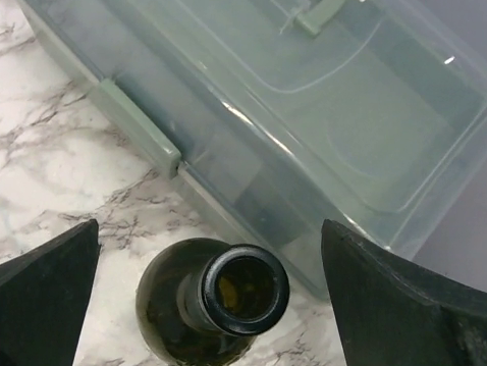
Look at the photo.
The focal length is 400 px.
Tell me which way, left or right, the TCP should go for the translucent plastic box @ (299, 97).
right
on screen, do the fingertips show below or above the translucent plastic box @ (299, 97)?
below
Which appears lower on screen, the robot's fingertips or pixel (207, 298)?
pixel (207, 298)
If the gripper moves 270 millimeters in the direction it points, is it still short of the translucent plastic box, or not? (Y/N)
N
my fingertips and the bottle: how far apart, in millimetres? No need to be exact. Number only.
30
